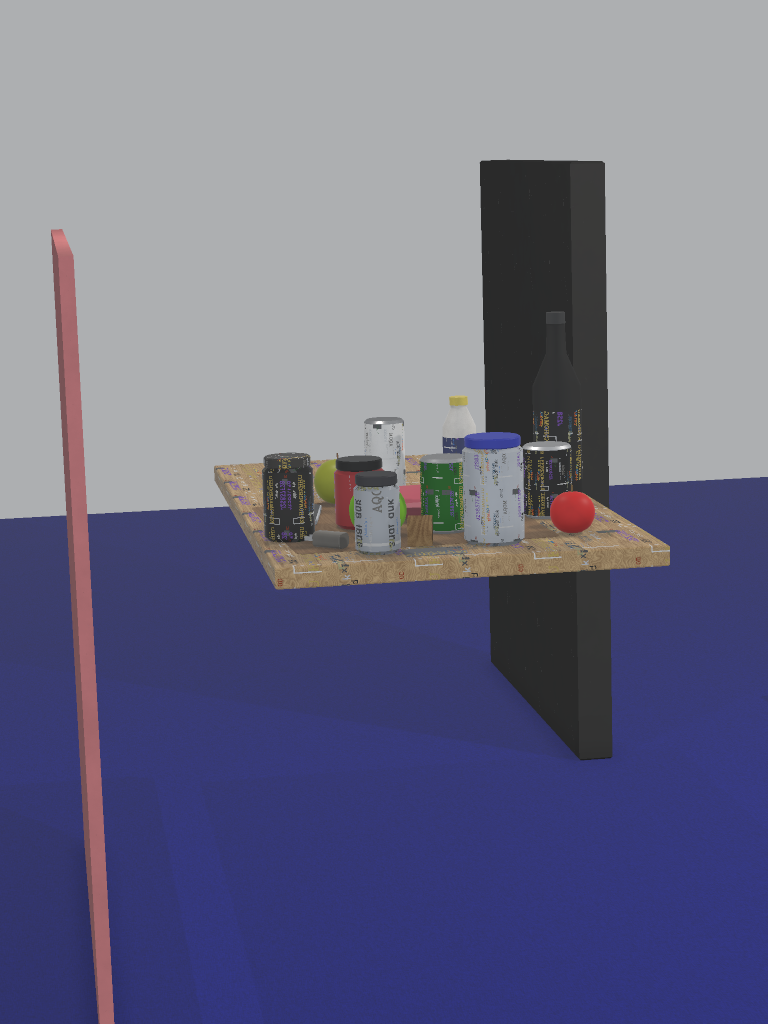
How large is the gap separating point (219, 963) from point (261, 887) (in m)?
0.357

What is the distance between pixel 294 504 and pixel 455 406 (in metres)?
0.474

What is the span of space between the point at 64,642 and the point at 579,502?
9.361ft

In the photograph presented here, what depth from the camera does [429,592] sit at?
6.262 m

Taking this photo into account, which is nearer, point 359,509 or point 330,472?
point 359,509

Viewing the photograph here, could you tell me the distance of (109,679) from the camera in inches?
210.54

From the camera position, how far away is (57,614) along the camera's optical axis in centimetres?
611.7

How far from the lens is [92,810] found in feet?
9.845

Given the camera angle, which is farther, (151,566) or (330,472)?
(151,566)

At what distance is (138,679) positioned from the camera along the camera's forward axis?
5339mm

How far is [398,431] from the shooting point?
11.747ft

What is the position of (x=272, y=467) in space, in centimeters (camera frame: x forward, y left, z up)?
(317.4, 16.1, 6.4)

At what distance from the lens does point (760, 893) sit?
3.709 metres

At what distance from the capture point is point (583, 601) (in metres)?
4.473

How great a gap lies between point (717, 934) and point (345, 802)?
0.986m

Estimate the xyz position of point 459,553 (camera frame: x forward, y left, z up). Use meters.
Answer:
(3.064, -0.105, -0.058)
